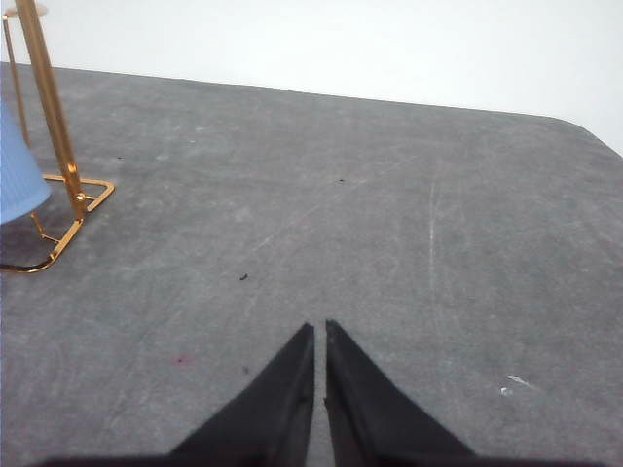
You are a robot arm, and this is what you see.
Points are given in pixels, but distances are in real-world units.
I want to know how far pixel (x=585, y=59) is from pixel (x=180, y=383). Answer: 0.715 m
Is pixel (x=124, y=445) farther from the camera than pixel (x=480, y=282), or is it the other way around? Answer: pixel (x=480, y=282)
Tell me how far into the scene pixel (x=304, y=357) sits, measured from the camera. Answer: 0.100 m
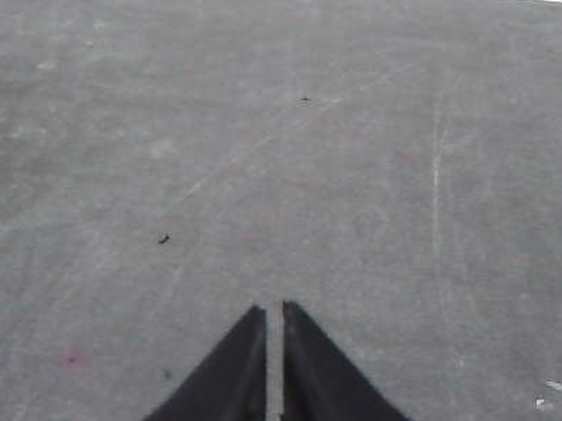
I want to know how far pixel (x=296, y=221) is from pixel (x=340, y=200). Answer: 0.033 m
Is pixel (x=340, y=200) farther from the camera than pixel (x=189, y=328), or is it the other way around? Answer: pixel (x=340, y=200)
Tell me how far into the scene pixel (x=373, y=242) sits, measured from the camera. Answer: 0.328 m
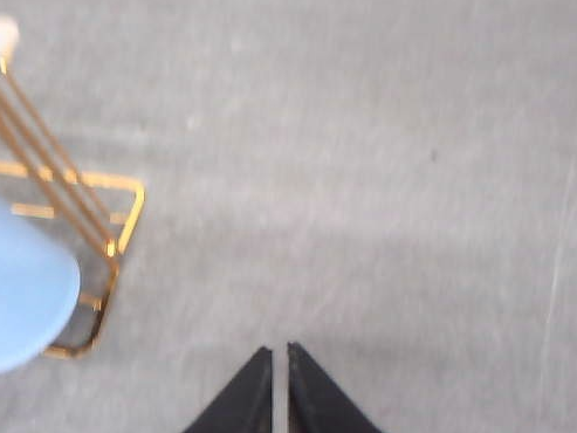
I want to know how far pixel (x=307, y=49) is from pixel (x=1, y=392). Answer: 0.345 m
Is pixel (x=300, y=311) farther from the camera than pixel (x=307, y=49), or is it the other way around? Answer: pixel (x=307, y=49)
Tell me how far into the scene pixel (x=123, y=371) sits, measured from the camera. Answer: 0.321 m
